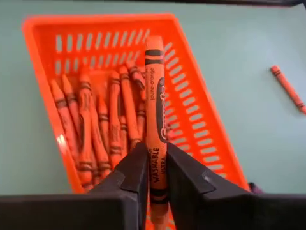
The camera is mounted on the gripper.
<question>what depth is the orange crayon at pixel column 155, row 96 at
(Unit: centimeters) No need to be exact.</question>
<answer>roughly 9 centimeters</answer>
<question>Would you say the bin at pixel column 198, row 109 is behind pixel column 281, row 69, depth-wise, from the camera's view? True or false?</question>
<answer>false</answer>
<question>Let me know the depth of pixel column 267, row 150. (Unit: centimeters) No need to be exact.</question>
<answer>roughly 31 centimeters</answer>
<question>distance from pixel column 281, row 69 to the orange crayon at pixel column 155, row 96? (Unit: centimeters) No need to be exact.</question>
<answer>roughly 40 centimeters</answer>
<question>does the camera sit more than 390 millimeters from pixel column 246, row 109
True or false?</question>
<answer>false</answer>
